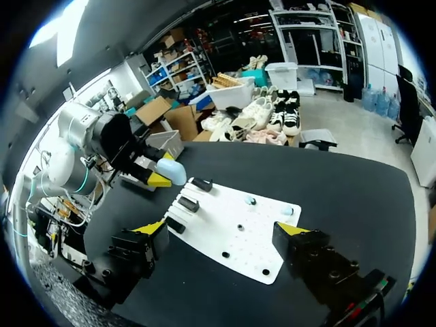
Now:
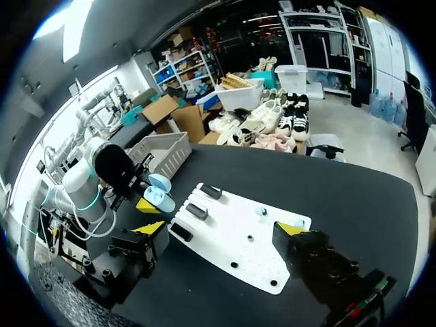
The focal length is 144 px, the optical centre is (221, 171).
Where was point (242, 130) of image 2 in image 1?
[234, 127]
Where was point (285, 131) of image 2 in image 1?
[276, 127]
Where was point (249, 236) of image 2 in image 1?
[239, 225]
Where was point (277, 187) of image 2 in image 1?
[266, 178]
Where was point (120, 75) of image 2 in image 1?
[114, 78]
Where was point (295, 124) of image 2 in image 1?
[286, 119]
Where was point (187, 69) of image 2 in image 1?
[179, 70]
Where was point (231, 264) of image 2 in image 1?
[223, 254]
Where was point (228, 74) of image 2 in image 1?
[219, 74]
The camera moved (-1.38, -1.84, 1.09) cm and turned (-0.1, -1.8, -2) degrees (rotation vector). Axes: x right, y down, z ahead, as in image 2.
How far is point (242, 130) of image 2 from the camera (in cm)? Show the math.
In image 1: (234, 127)
Lens distortion: small
With the camera's turn undone = (234, 127) rotated by (0.1, 1.8, 2) degrees = (240, 127)
Parallax in y = 127 − 130 = -3 px, too small to triangulate
Depth by eye ≈ 78.1 cm
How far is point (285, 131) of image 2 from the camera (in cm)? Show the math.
In image 1: (276, 127)
Lens distortion: too large to triangulate
Depth by eye ≈ 75.7 cm
